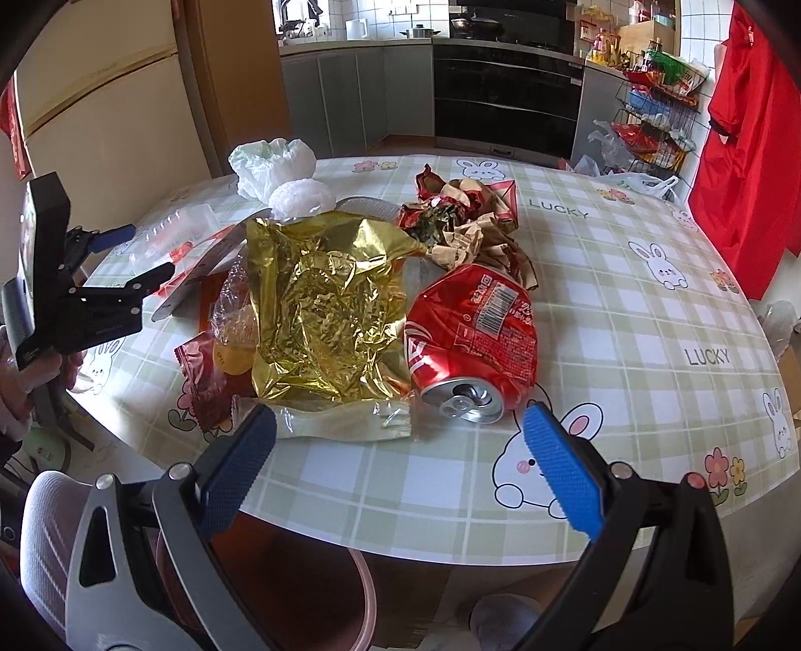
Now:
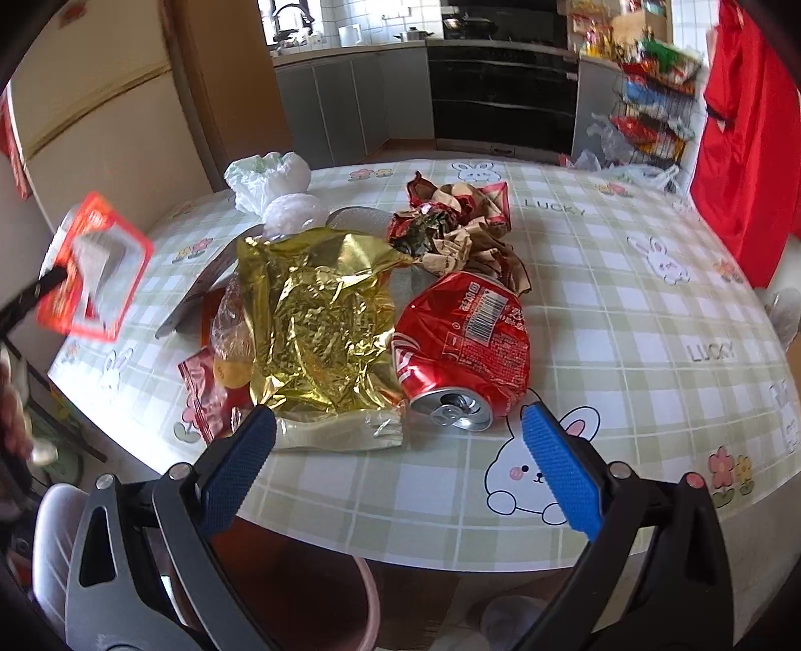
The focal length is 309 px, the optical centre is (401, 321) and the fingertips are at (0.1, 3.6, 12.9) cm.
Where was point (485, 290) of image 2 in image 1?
[496, 283]
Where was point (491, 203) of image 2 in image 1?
[499, 200]
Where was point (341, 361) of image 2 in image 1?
[348, 349]
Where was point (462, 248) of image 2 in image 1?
[473, 241]
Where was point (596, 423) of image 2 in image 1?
[600, 420]
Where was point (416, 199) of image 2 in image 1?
[424, 192]
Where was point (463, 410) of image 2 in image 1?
[474, 402]
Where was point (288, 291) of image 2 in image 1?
[297, 275]
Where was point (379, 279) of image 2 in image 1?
[393, 267]
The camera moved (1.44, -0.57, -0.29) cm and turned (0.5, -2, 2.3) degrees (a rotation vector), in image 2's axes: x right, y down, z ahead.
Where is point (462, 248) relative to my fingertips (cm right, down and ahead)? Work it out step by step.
In image 1: (473, 241)
Lens distortion: small
With the camera's turn undone = (473, 241) rotated by (-0.5, 2, -2.3) degrees = (481, 240)
Shift in x = 481 - 462 = 19 px
Pixels from centre = 481 - 401 = 80 px
Depth = (focal length * move right - pixels from centre * move ahead) / shift = (309 * 1.44 - 80 * (-0.29)) / 19 = (444.96 - (-23.2)) / 19 = 468.16 / 19 = 24.6 cm
Right of the camera ≈ 5.1 cm
Down from the camera ≈ -6.0 cm
Offset = (right, down, depth) - fingertips = (5.1, -6.0, 24.6) - (0.1, 3.6, 12.9) = (5.0, -9.6, 11.7) cm
Between the fingers? no
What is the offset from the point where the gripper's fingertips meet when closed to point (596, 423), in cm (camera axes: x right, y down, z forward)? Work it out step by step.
In image 1: (600, 420)
Lens distortion: too large to triangulate
Depth by eye ≈ 18.3 cm
Right of the camera ≈ 14.3 cm
Down from the camera ≈ 7.4 cm
Offset = (right, down, depth) - fingertips = (14.3, 7.4, 18.3) - (0.1, 3.6, 12.9) = (14.2, 3.8, 5.4) cm
Between the fingers? no
